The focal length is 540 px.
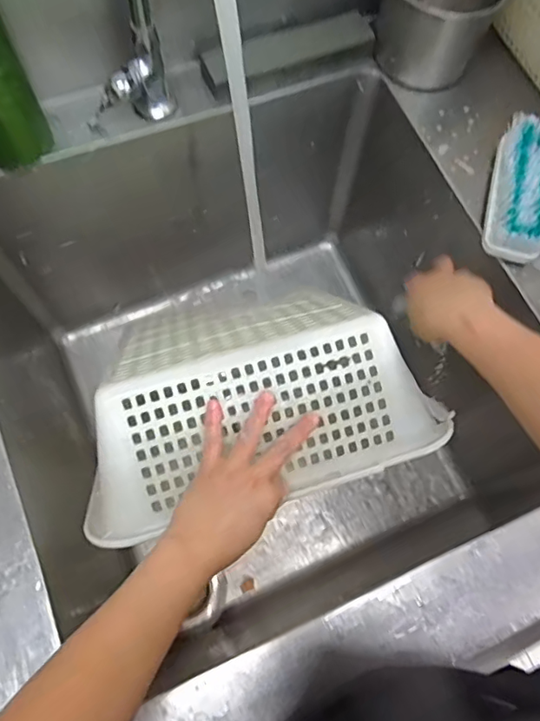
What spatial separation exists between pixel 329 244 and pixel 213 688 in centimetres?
73.5

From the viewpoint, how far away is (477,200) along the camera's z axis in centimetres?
58.5

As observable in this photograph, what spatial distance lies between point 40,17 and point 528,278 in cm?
56.9

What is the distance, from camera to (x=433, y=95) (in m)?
0.643

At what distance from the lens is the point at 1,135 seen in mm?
526

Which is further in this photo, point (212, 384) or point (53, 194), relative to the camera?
point (53, 194)

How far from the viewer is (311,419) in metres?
0.450

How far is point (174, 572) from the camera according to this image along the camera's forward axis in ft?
1.222

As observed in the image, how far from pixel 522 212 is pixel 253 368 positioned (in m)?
0.309

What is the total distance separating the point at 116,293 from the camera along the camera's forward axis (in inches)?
33.43

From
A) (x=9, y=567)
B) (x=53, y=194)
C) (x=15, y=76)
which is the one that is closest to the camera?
(x=9, y=567)

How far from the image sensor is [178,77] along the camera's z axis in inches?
25.59

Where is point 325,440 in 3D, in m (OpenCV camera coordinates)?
(0.048, 0.070, 0.468)

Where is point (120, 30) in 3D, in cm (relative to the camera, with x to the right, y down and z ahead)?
(-15.8, -34.9, 57.9)

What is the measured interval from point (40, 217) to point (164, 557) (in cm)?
49.2

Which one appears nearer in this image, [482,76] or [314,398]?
[314,398]

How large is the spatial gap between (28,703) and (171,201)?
626mm

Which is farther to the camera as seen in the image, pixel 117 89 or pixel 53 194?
pixel 53 194

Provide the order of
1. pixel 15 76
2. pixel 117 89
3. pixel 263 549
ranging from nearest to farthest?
pixel 15 76 → pixel 117 89 → pixel 263 549

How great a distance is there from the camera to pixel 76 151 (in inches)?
22.71

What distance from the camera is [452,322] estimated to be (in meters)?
0.455

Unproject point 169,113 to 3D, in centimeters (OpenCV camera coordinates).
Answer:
(-11.1, -27.5, 60.6)

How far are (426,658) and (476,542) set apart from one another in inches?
4.02
